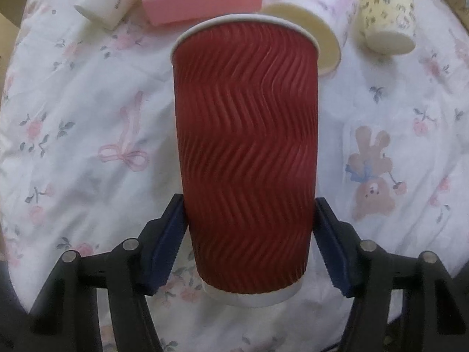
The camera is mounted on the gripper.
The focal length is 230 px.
Query: The tall red ribbed paper cup @ (x=246, y=71): how wide? Answer in a sentence.
Result: The span of the tall red ribbed paper cup @ (x=246, y=71) from edge to edge is 6.2 cm.
Query: how far away is the tall red ribbed paper cup @ (x=246, y=71) from the camera in this shot
Answer in a sentence.
Result: The tall red ribbed paper cup @ (x=246, y=71) appears at a camera distance of 8.4 cm.
Query: Can you estimate how far the floral sheet @ (x=424, y=161) is from the tall red ribbed paper cup @ (x=246, y=71)? Answer in a sentence.
Result: The straight-line distance between the tall red ribbed paper cup @ (x=246, y=71) and the floral sheet @ (x=424, y=161) is 20.0 cm.
